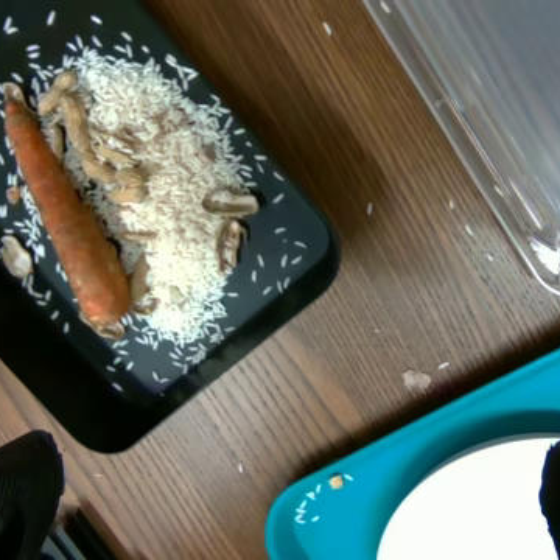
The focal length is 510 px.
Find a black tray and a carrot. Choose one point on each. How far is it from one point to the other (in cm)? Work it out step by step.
Black tray: pixel (69, 364), depth ~ 30.4 cm
Carrot: pixel (89, 259), depth ~ 25.9 cm
Difference across the image ~ 6.9 cm
Depth difference = 30.4 - 25.9 = 4.5 cm
Total distance = sqrt(difference across the image**2 + depth difference**2) = sqrt(6.9**2 + 4.5**2) = 8.2 cm
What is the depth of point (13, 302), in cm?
30.0
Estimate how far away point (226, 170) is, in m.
0.263
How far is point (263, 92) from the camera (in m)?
0.256
